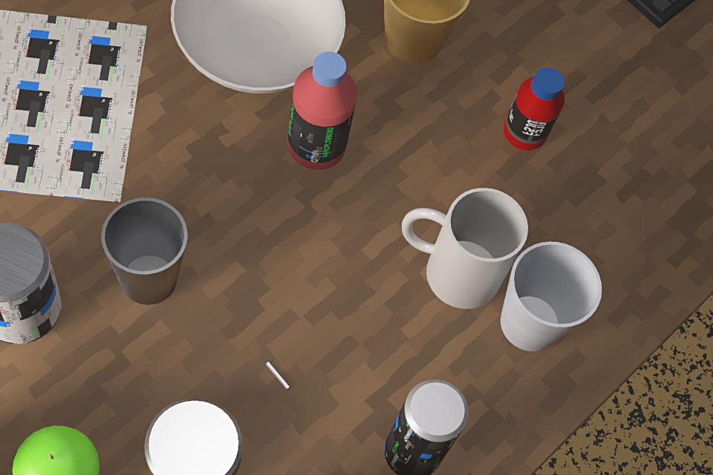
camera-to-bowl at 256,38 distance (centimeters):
128
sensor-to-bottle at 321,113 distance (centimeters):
113
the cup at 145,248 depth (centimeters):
115
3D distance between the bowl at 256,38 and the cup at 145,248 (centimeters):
27
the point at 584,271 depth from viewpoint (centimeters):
111
